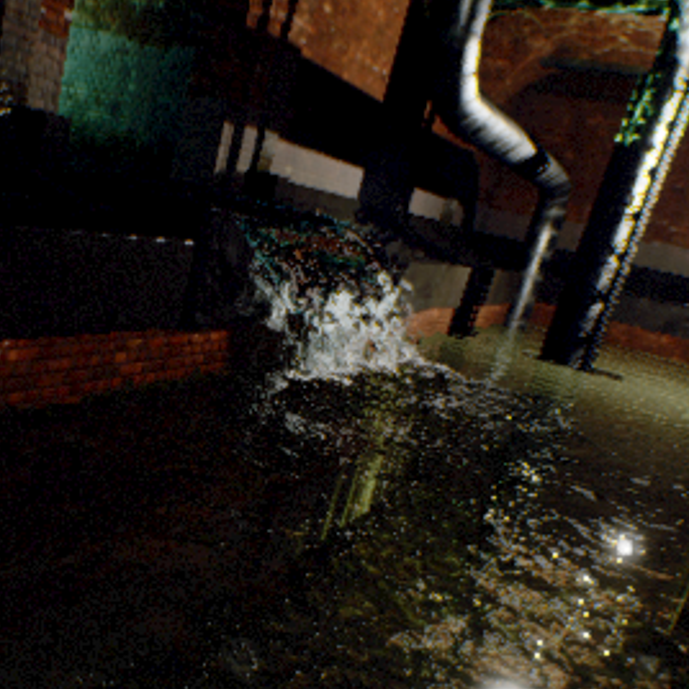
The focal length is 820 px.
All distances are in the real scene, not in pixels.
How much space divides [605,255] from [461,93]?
510 cm

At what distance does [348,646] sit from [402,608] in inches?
77.7

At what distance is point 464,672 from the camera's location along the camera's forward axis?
37.4ft

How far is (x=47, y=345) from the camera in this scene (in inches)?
207

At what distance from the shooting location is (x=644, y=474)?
2218 centimetres

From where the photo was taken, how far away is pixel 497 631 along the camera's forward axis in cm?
1301

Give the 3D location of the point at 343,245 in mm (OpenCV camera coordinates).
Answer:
(-116, -1141, 10608)

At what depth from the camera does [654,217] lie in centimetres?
2412

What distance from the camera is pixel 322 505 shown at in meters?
11.9

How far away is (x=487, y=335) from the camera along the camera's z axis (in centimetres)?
1894

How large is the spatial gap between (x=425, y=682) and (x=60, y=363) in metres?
7.54

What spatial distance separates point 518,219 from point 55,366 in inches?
834

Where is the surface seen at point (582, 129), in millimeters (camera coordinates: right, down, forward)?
(5925, -5413, 24641)

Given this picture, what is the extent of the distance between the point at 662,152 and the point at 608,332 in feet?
28.3

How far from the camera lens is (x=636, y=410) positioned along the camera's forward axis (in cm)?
2220

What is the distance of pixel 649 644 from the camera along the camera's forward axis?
12441mm

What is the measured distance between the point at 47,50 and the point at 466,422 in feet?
47.7

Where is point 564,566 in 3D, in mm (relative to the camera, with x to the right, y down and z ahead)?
(4092, 4419, 16633)
